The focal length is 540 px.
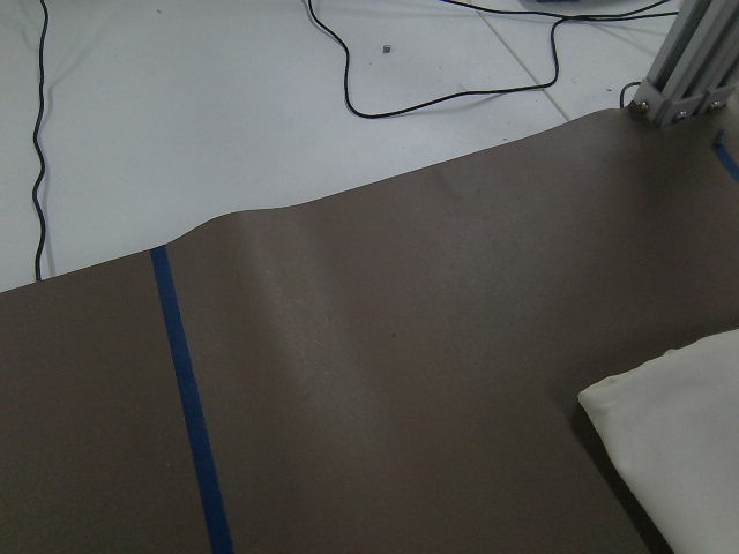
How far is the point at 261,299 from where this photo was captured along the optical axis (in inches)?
13.11

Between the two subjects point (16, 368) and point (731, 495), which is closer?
point (731, 495)

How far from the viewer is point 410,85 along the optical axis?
60.1cm

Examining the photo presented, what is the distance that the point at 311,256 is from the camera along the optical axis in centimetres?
34.9

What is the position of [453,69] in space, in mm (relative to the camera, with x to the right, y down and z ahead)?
(95, -241, 616)

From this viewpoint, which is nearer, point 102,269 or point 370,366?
point 370,366

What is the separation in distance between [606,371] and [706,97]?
23.4 cm

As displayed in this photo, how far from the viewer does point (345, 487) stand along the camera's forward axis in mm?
275

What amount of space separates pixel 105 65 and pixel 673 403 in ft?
2.156

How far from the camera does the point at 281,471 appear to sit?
0.280 m

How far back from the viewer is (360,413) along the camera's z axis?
0.970 feet

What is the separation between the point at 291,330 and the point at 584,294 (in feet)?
0.597

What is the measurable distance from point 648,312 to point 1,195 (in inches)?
22.50

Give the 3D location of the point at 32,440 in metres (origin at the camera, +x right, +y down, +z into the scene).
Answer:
(-0.182, 0.087, 0.289)

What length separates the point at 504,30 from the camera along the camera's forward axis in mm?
653

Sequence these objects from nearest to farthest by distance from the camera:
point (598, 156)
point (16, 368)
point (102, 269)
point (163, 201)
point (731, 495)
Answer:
point (731, 495) → point (16, 368) → point (102, 269) → point (598, 156) → point (163, 201)

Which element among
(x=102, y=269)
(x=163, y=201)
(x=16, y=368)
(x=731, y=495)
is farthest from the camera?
(x=163, y=201)

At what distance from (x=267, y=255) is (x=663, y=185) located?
0.280m

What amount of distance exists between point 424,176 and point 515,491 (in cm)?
21.6

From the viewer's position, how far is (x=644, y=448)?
0.278m

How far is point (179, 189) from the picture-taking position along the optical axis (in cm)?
52.1

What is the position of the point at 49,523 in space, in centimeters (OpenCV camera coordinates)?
(-16.0, 12.2, 26.7)
